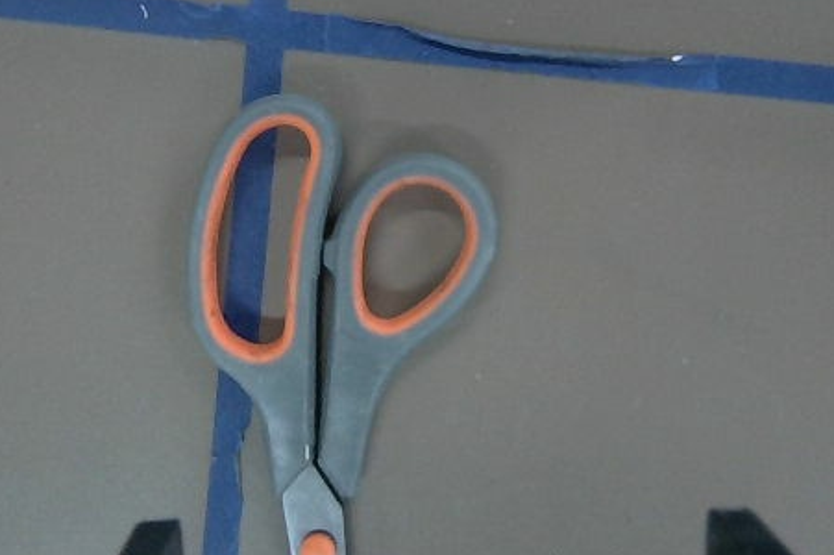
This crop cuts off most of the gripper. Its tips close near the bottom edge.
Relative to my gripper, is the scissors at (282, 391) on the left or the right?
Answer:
Left
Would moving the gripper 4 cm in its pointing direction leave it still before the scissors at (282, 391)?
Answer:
Yes
